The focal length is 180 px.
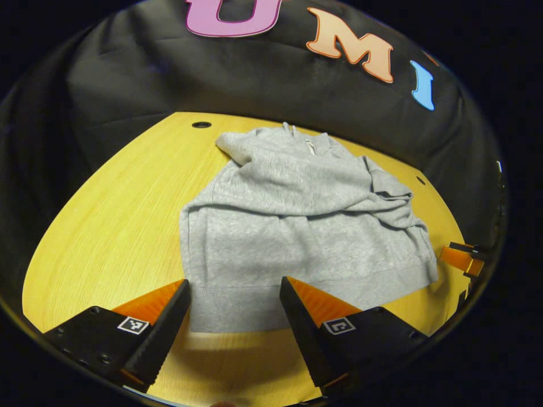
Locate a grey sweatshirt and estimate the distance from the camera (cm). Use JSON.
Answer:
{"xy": [293, 226], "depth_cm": 20.8}

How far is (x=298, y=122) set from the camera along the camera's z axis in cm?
55.1

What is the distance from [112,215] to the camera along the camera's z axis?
16.8cm

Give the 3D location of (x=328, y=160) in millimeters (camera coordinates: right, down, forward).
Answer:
(100, -82, 289)

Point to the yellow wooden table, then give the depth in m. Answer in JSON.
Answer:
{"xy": [112, 226], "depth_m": 0.157}

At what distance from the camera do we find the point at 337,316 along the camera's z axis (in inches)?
3.23

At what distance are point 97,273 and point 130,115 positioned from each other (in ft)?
1.948

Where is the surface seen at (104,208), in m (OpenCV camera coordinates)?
(-0.226, 0.007, 0.169)

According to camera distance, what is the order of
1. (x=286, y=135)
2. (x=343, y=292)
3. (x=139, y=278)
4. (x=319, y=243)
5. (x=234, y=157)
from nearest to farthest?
(x=139, y=278) < (x=343, y=292) < (x=319, y=243) < (x=234, y=157) < (x=286, y=135)

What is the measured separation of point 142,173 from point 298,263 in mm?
277

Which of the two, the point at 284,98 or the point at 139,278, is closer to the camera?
the point at 139,278

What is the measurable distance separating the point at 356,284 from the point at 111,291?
26.1 cm

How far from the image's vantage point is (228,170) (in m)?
0.259

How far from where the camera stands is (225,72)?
395 mm

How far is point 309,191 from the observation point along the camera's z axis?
8.91 inches

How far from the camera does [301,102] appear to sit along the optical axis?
1.630ft

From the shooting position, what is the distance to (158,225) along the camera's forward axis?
0.180 meters

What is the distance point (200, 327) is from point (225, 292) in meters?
0.044

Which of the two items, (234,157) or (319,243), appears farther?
(234,157)
